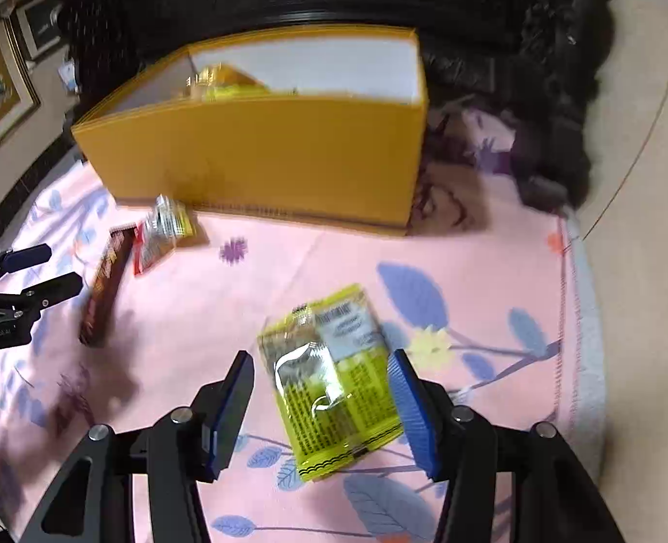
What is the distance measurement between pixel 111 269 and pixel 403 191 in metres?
0.26

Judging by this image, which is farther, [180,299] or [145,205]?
[145,205]

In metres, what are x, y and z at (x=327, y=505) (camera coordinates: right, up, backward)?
(-0.003, -0.133, -0.132)

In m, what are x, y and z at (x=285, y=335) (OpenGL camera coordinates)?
(-0.030, -0.040, -0.181)

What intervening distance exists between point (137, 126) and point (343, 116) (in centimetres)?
16.2

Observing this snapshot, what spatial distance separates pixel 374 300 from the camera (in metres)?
0.21

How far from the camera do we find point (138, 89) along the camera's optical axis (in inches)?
10.08

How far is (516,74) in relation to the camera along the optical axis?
0.26 meters

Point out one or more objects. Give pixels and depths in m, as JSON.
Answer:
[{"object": "yellow-green packet", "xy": [331, 381], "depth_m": 0.159}, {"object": "box", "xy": [268, 158], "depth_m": 0.190}]

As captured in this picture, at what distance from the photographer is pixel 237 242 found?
241mm

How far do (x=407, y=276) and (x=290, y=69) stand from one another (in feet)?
1.02

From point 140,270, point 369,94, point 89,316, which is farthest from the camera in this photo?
point 369,94

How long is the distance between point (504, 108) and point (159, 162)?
40.2 cm

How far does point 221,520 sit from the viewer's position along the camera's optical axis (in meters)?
0.12

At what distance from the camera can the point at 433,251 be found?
22.9 cm

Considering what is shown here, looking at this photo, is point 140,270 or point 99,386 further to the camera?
point 140,270

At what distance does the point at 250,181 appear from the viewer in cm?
21.4

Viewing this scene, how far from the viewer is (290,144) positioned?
17.6 centimetres
